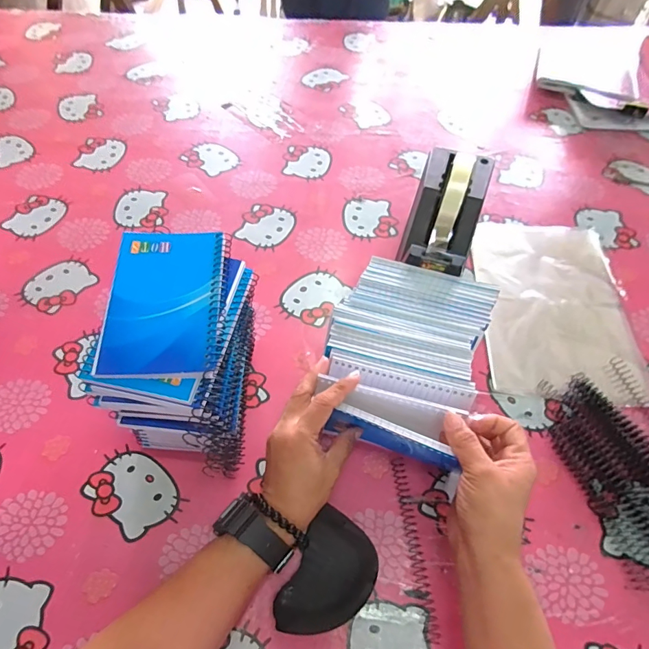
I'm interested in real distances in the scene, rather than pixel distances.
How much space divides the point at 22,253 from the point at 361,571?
56.0 centimetres

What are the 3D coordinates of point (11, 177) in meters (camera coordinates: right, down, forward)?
(-0.469, -0.214, 0.630)

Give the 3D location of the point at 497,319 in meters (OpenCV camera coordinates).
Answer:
(0.201, 0.001, 0.537)

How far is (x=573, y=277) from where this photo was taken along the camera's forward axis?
0.580 metres

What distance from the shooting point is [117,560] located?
1.105ft

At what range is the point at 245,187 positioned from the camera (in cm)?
65.4

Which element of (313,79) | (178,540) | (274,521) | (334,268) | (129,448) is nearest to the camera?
(274,521)

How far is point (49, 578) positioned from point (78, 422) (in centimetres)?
14.8

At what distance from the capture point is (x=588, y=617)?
0.351m

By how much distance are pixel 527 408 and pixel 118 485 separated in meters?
0.424

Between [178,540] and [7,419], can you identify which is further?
[7,419]

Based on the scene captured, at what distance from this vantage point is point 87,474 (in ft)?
1.243

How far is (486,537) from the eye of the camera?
0.301 metres

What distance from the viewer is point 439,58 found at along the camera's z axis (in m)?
0.934

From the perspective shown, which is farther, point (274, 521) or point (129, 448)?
point (129, 448)

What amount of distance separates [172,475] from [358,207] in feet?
1.457

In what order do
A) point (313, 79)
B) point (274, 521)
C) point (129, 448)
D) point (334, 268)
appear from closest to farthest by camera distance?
point (274, 521), point (129, 448), point (334, 268), point (313, 79)

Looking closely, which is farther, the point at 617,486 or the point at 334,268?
the point at 334,268

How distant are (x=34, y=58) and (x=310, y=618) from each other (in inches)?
41.84

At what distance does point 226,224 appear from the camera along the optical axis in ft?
1.977

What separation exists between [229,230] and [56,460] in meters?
0.359

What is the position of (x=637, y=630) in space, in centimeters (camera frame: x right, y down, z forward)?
(25.7, 25.6, 34.9)

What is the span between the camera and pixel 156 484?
0.380 metres
